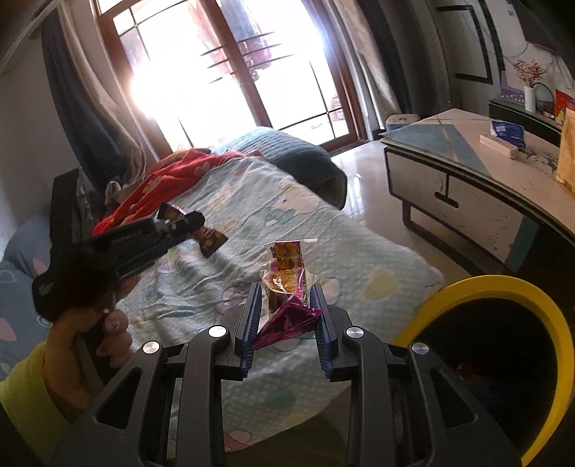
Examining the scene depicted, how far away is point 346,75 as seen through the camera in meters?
1.497

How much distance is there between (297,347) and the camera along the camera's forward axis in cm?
15.7

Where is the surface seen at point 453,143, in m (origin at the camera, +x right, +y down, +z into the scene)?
(0.586, -0.323, 0.555)

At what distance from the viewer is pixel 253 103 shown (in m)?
1.476

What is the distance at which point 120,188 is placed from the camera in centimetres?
102.6

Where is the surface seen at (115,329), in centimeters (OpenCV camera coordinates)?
(-13.2, 7.2, 12.0)

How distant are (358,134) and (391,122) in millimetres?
496

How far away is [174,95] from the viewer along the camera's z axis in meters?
1.274

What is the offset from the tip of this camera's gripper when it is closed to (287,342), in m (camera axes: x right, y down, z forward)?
(0.000, 0.049, 0.033)

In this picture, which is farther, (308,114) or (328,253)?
(308,114)

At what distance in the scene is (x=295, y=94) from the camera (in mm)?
1588

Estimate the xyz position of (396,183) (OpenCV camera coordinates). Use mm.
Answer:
(459, -221, 816)

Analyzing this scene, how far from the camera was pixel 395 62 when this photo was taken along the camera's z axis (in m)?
1.258

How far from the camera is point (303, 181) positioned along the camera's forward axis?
0.786m

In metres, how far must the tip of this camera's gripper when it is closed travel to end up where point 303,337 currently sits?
0.057

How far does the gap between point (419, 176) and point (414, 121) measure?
1.029 metres

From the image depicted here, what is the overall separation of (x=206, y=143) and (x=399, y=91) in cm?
169.3

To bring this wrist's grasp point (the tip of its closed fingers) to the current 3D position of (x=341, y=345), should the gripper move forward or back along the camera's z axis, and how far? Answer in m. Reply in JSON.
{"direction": "back", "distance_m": 0.053}

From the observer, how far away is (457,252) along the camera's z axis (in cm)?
69.4

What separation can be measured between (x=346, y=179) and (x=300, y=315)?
0.801 meters

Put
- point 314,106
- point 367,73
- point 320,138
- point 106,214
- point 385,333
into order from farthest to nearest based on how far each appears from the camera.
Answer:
1. point 320,138
2. point 314,106
3. point 367,73
4. point 106,214
5. point 385,333

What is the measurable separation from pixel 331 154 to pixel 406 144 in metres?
1.323

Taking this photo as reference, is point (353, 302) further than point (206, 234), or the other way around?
point (206, 234)

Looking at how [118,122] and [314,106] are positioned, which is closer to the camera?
[118,122]

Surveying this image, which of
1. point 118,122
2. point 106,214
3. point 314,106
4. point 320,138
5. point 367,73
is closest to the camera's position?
point 118,122

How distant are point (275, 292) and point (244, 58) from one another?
6.149 feet

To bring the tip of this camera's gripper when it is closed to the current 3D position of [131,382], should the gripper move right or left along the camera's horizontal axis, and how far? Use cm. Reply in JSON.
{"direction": "left", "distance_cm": 5.3}
